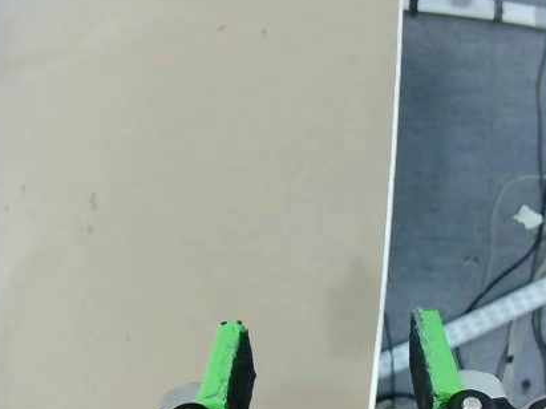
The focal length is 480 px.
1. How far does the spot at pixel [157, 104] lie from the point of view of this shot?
35.4 cm
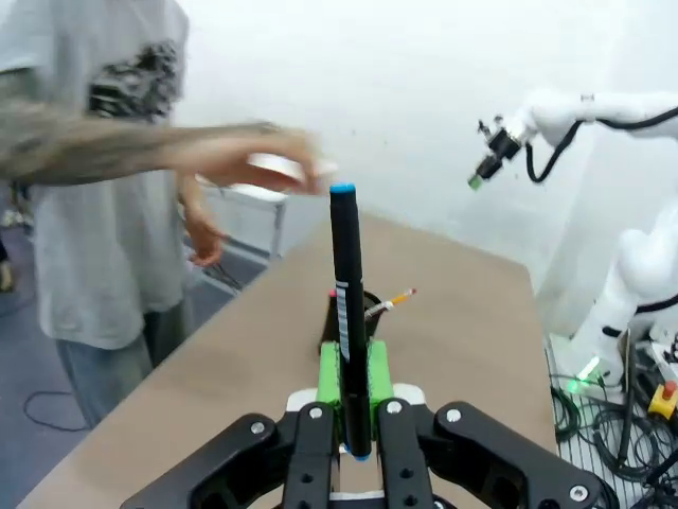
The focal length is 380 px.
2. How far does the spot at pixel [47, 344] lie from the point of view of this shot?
143.6 cm
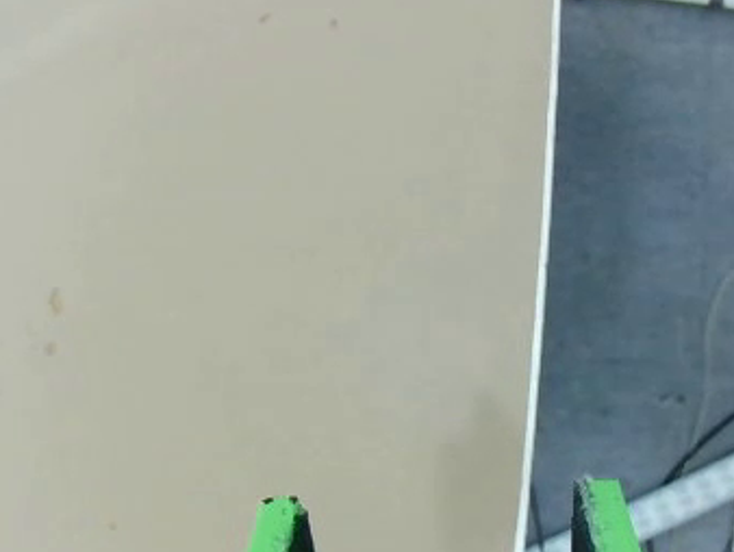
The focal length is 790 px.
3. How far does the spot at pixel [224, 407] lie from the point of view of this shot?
33.8 cm
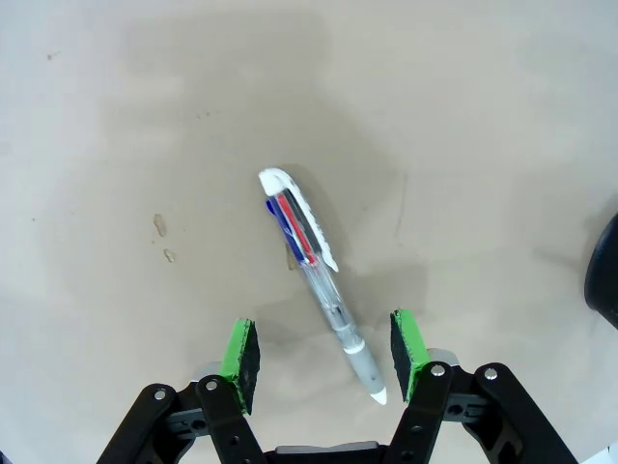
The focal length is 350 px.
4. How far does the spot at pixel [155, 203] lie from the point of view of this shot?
13.7 cm
